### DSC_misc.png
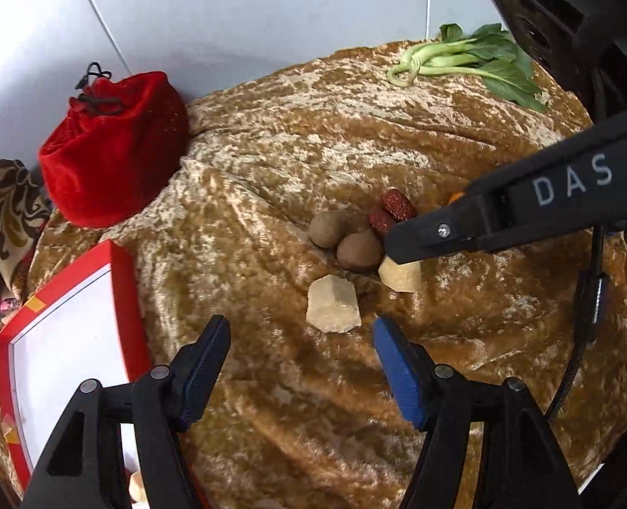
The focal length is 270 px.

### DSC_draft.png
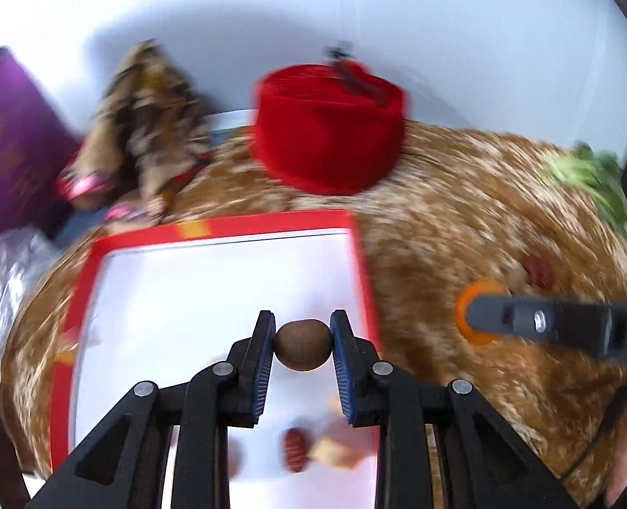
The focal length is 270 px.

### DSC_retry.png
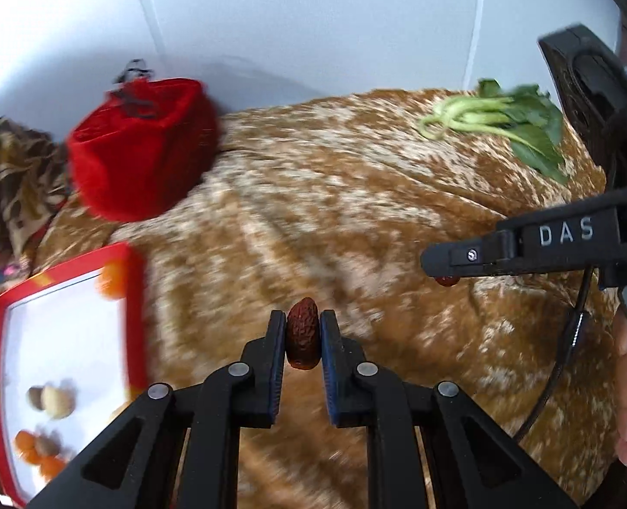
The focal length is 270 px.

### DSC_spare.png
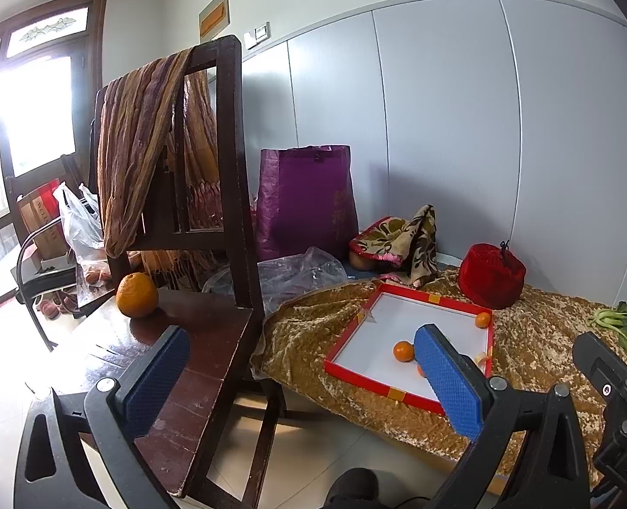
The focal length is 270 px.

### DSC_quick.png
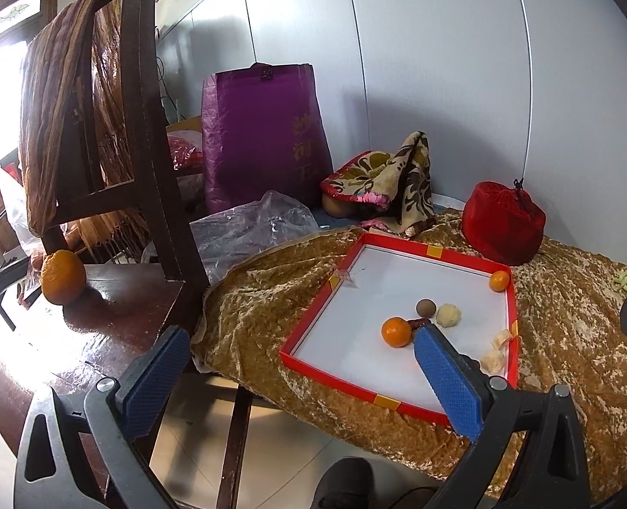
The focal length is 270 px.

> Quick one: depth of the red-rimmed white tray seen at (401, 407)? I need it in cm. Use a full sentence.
In camera coordinates, the red-rimmed white tray seen at (401, 407) has a depth of 21.7 centimeters.
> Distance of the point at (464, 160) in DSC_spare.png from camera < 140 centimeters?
Yes
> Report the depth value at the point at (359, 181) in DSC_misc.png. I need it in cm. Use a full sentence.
The estimated depth of the point at (359, 181) in DSC_misc.png from the camera is 18.6 centimeters.
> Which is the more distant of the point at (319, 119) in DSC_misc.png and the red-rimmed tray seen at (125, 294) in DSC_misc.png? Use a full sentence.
From the camera's viewpoint, the farther of the point at (319, 119) in DSC_misc.png and the red-rimmed tray seen at (125, 294) in DSC_misc.png is the point at (319, 119) in DSC_misc.png.
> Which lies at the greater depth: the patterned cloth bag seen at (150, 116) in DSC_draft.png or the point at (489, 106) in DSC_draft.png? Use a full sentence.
When the patterned cloth bag seen at (150, 116) in DSC_draft.png and the point at (489, 106) in DSC_draft.png are compared by camera distance, the farther is the point at (489, 106) in DSC_draft.png.
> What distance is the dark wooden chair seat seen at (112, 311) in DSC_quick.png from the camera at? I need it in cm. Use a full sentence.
The dark wooden chair seat seen at (112, 311) in DSC_quick.png sits 26.9 centimeters from the camera.
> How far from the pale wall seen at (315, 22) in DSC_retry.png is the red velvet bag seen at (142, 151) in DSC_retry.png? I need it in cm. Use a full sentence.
As the crow flies, the red velvet bag seen at (142, 151) in DSC_retry.png to the pale wall seen at (315, 22) in DSC_retry.png is 23.0 centimeters.
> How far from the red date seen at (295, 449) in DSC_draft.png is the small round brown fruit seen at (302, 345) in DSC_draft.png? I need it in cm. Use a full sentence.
The distance of the small round brown fruit seen at (302, 345) in DSC_draft.png from the red date seen at (295, 449) in DSC_draft.png is about 8.3 centimeters.
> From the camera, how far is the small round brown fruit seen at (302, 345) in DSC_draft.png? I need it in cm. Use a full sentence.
The camera is separated from the small round brown fruit seen at (302, 345) in DSC_draft.png by 10.7 centimeters.
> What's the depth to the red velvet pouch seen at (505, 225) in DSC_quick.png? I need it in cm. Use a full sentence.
From the lens, the red velvet pouch seen at (505, 225) in DSC_quick.png is about 35.7 centimeters away.
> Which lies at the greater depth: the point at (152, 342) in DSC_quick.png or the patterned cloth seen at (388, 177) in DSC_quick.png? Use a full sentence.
Of the point at (152, 342) in DSC_quick.png and the patterned cloth seen at (388, 177) in DSC_quick.png, the more remote from the camera is the patterned cloth seen at (388, 177) in DSC_quick.png.
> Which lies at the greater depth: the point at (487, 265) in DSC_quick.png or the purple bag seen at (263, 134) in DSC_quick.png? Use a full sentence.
Comparing the purple bag seen at (263, 134) in DSC_quick.png and the point at (487, 265) in DSC_quick.png, the more distant object is the purple bag seen at (263, 134) in DSC_quick.png.
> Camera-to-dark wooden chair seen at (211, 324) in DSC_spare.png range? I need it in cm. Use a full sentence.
Along the camera's viewing axis, the dark wooden chair seen at (211, 324) in DSC_spare.png is 40.6 centimeters out.
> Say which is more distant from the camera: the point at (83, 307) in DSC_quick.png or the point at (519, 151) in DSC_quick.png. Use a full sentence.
Of the point at (83, 307) in DSC_quick.png and the point at (519, 151) in DSC_quick.png, the more distant from the viewpoint is the point at (519, 151) in DSC_quick.png.
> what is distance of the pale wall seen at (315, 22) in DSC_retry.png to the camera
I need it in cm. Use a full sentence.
Looking through the camera, the pale wall seen at (315, 22) in DSC_retry.png is about 21.3 centimeters away.
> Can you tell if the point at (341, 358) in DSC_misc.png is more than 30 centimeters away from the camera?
No
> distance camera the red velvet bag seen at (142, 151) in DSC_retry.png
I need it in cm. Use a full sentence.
The image puts the red velvet bag seen at (142, 151) in DSC_retry.png at a depth of 17.3 centimeters.
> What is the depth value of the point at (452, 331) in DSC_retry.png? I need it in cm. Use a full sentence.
The image puts the point at (452, 331) in DSC_retry.png at a depth of 16.1 centimeters.
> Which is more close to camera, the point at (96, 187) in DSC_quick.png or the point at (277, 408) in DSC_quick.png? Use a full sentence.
When the point at (96, 187) in DSC_quick.png and the point at (277, 408) in DSC_quick.png are compared by distance to the camera, the closer is the point at (96, 187) in DSC_quick.png.
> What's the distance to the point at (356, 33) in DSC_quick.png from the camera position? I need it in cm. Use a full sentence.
Looking through the camera, the point at (356, 33) in DSC_quick.png is about 46.1 centimeters away.
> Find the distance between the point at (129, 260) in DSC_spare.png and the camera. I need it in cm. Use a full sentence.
The point at (129, 260) in DSC_spare.png has a depth from the camera of 57.8 centimeters.
